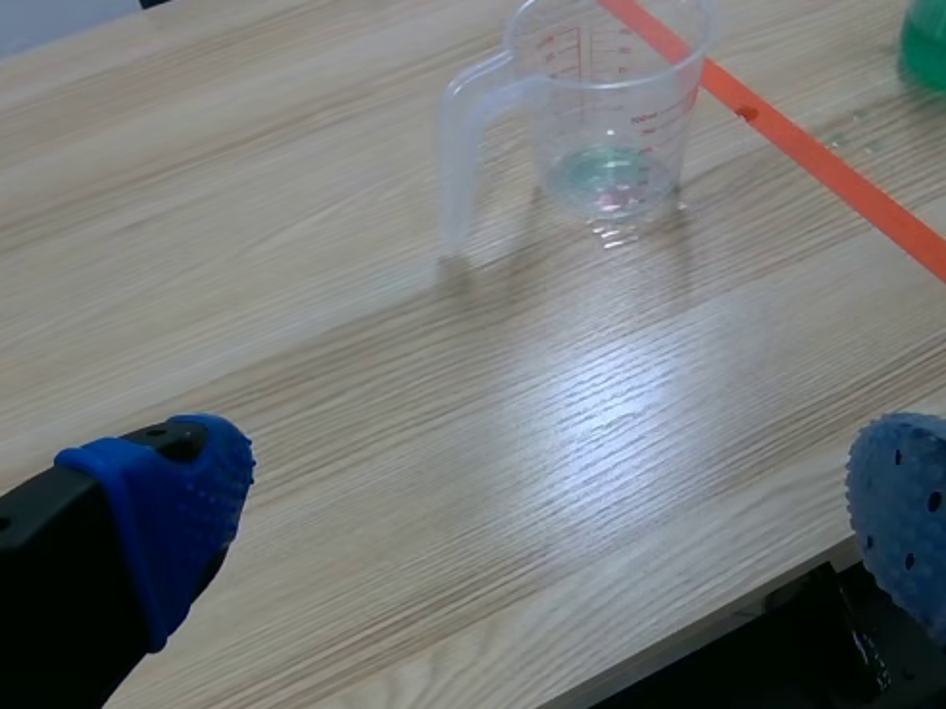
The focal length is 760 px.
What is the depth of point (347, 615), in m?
0.285
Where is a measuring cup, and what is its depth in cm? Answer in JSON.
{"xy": [606, 100], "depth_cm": 31.5}
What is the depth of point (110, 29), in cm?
56.4
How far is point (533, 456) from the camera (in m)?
0.315
